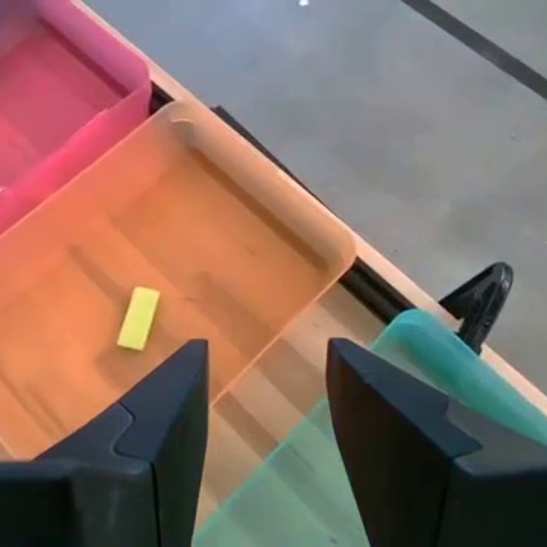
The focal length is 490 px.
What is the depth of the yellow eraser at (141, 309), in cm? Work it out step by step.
True span ≈ 4.8 cm
Opposite edges: (129, 348), (148, 289)
Span in pixels = √((148 − 129)² + (348 − 289)²) = 62 px
Depth = focal length × true span / span in pixels = 490 × 4.8 / 62 = 37.9 cm
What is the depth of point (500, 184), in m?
1.422
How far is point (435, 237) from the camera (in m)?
1.359
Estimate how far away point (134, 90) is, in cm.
42.9
